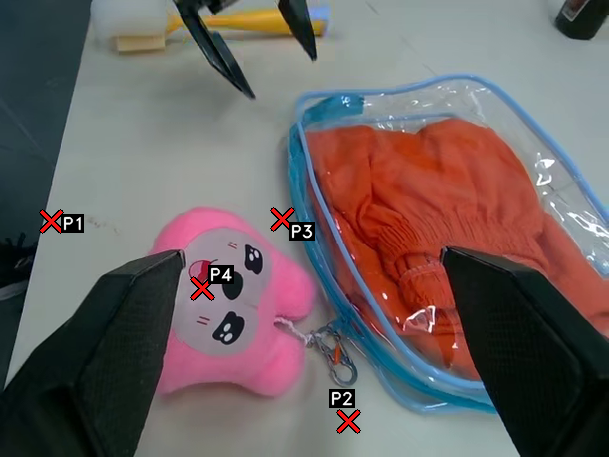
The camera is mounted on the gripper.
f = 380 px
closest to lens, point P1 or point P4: point P4
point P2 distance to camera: 20 cm
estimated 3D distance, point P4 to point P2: 11 cm
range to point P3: 29 cm
